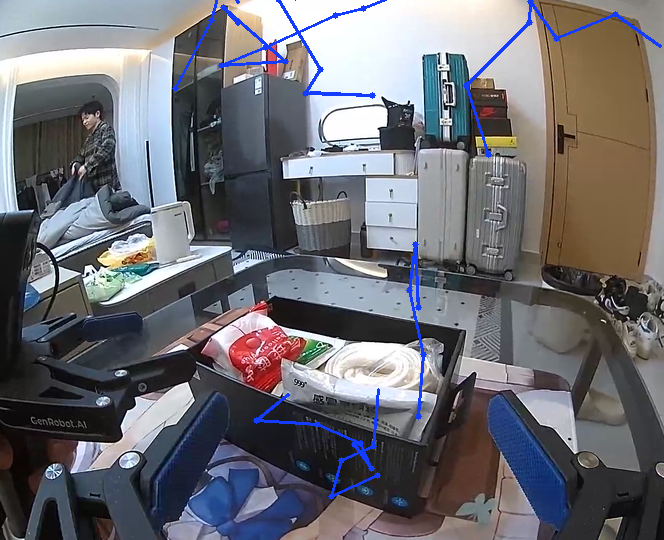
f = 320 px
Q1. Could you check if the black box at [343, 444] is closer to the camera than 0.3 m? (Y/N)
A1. Y

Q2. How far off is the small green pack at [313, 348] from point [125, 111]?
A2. 3.79 m

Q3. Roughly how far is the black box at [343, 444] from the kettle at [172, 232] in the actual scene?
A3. 1.15 m

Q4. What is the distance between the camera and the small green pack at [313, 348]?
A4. 0.23 m

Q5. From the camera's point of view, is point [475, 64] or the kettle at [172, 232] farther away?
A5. point [475, 64]

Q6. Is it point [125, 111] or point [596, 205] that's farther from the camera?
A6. point [125, 111]

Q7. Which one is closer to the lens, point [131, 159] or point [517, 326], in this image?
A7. point [517, 326]

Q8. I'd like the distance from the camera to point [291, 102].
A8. 2.28 m

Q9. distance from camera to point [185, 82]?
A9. 2.43 m

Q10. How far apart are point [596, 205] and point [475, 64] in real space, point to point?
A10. 1.32 m

